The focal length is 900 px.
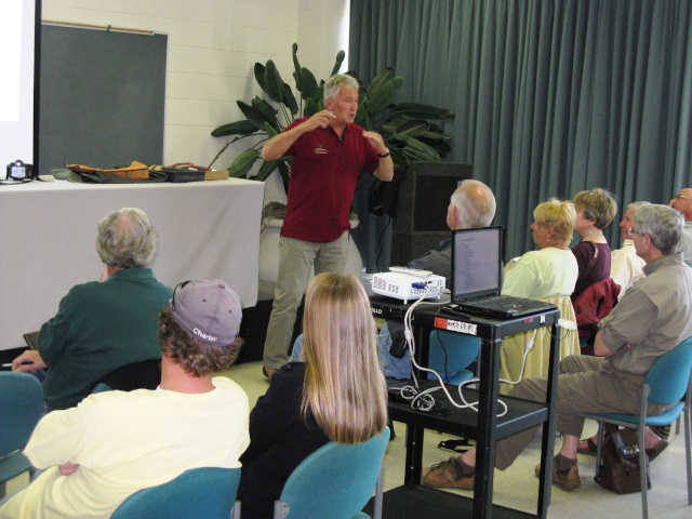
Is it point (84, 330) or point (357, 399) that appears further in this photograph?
point (84, 330)

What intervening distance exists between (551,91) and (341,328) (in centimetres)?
409

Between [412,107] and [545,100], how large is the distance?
100 cm

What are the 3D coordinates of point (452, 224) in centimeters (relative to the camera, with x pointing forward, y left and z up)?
(368, -44, 14)

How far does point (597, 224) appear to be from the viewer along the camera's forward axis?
14.1ft

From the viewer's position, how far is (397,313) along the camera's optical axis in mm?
2873

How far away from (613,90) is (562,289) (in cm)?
220

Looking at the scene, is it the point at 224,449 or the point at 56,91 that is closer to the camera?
the point at 224,449

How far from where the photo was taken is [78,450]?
1.82 metres

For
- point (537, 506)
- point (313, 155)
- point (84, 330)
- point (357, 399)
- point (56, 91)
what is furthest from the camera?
point (56, 91)

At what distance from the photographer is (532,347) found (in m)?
3.87

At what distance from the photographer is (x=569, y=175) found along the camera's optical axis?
582cm

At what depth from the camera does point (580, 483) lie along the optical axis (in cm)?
377

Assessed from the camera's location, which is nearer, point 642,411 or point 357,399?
point 357,399

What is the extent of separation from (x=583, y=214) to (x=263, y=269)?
109 inches

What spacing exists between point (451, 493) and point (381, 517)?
556mm

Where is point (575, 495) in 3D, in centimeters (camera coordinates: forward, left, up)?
(367, -94, -97)

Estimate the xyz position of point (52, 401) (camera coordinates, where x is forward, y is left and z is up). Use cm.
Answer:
(292, 95, -46)

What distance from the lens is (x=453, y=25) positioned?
6441 millimetres

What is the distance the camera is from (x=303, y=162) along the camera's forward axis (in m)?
4.79

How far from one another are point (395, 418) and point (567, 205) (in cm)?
153

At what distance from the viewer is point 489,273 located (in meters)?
3.07

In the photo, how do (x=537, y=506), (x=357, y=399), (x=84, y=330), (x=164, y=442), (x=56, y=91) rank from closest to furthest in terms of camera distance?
(x=164, y=442) < (x=357, y=399) < (x=84, y=330) < (x=537, y=506) < (x=56, y=91)
